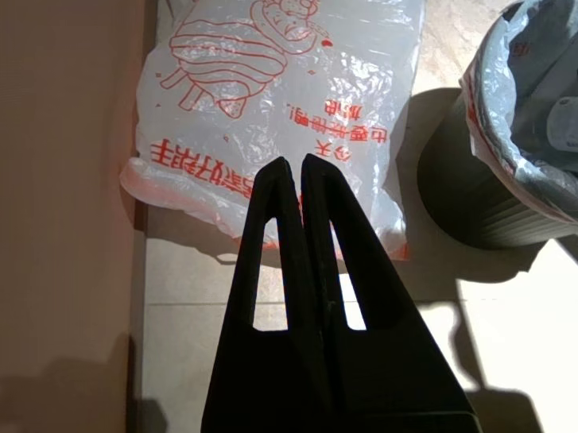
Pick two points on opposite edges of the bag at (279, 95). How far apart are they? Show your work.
True span: about 36.2 cm
Endpoints: (140, 80), (403, 110)
Span in the image = sqrt((403 - 140)^2 + (110 - 80)^2) = 265 px
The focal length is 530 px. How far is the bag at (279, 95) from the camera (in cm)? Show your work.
Distance = focal length * true span / span in the image = 530 * 36.2 / 265 = 72.4 cm
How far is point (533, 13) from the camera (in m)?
0.539
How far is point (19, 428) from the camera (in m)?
0.349
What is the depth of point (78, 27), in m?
0.462
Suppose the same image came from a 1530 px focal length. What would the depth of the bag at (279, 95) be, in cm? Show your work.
Distance = focal length * true span / span in the image = 1530 * 36.2 / 265 = 209.0 cm
